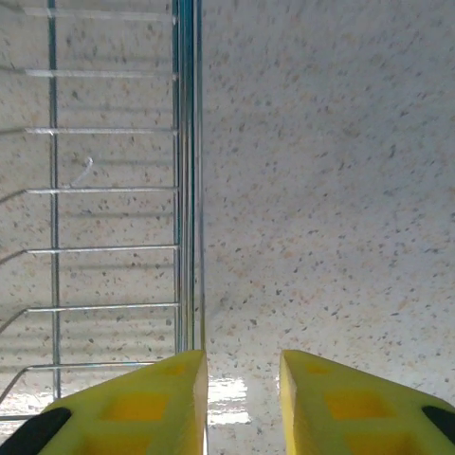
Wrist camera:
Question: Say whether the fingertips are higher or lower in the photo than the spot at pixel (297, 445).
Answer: Higher.

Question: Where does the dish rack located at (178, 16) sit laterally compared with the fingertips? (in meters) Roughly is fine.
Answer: left: 0.04

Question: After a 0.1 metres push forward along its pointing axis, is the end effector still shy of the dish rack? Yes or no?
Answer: Yes.

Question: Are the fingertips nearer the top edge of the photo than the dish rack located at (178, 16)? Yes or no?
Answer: No.

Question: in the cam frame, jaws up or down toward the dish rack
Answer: up

